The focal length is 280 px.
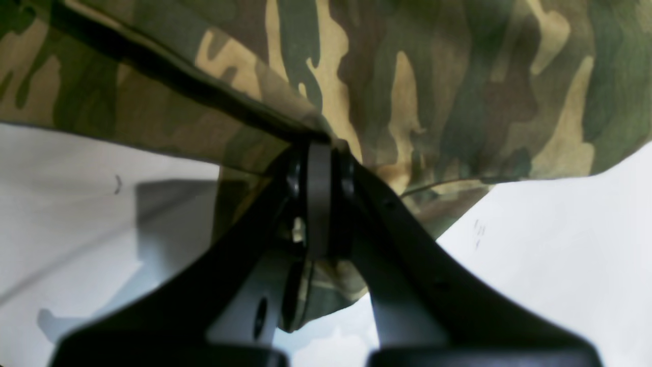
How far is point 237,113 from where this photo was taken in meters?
0.107

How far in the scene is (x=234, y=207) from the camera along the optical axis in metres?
0.113

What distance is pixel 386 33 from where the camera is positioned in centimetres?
11.4

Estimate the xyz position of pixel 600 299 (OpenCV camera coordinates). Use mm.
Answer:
(200, 84, 200)

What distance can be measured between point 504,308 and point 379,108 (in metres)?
0.089

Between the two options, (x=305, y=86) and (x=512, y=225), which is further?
(x=512, y=225)

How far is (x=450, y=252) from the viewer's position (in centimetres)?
15.0

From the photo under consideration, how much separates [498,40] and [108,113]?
0.528ft

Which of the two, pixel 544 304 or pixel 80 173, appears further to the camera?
pixel 544 304

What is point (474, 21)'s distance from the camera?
121 millimetres

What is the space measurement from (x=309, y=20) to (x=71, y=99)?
0.288ft

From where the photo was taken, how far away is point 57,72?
0.090 metres

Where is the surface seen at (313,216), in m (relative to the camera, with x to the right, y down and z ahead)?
(-0.004, 0.011, 0.092)

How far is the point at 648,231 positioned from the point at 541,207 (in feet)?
0.387

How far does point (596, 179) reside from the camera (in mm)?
172

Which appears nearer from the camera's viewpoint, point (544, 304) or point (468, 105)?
point (468, 105)

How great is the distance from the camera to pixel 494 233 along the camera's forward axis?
0.516 ft

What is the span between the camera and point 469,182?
0.136 m

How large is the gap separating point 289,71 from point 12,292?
132 millimetres

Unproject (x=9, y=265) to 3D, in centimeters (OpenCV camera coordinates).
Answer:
(-11.5, 3.0, 9.9)

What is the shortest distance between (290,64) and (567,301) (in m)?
0.235
